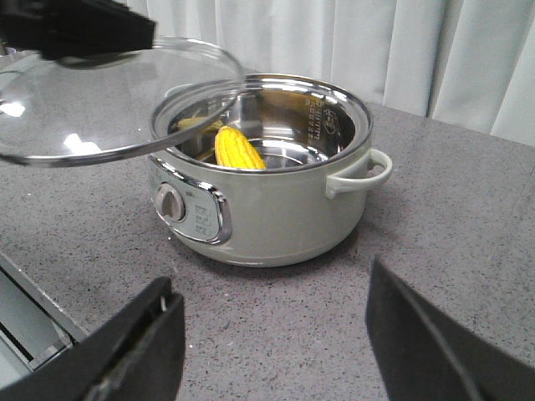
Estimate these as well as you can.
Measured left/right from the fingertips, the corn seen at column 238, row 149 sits four centimetres to the left.
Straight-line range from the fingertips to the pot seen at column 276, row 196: twenty-five centimetres.
